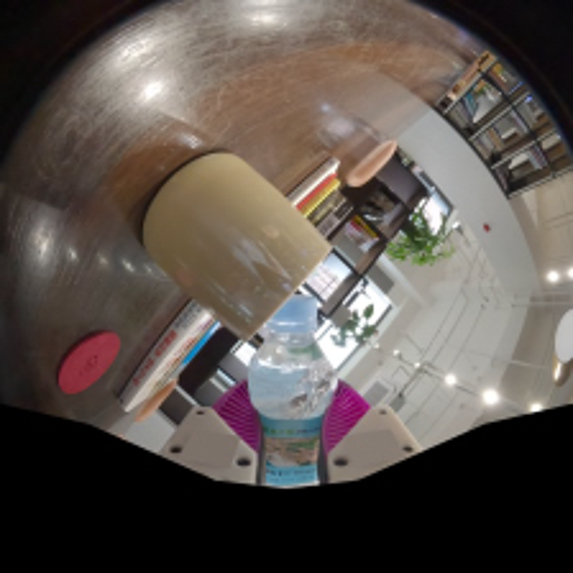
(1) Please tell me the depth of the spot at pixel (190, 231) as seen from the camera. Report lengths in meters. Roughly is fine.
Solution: 0.09 m
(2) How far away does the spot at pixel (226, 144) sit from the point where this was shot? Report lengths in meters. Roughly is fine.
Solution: 0.11 m
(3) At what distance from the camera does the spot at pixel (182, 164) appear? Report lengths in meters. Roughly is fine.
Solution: 0.09 m
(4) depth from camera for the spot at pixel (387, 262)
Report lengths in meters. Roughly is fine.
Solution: 5.69 m
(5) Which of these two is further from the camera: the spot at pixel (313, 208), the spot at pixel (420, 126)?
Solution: the spot at pixel (420, 126)
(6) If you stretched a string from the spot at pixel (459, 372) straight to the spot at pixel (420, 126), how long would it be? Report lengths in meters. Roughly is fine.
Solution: 4.15 m
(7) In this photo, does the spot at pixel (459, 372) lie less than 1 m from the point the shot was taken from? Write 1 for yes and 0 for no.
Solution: 0
